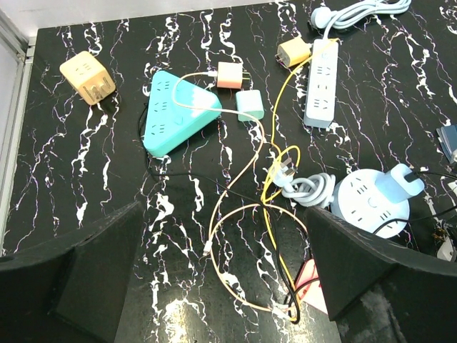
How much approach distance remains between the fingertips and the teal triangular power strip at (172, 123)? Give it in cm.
25.3 centimeters
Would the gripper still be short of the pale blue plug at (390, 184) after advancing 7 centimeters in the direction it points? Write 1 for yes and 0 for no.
1
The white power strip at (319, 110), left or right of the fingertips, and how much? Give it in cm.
Right: 14.4 centimeters
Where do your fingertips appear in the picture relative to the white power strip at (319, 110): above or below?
Below
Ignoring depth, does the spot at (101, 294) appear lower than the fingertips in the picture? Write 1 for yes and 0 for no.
1
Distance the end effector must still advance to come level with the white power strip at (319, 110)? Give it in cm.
28.6 centimeters
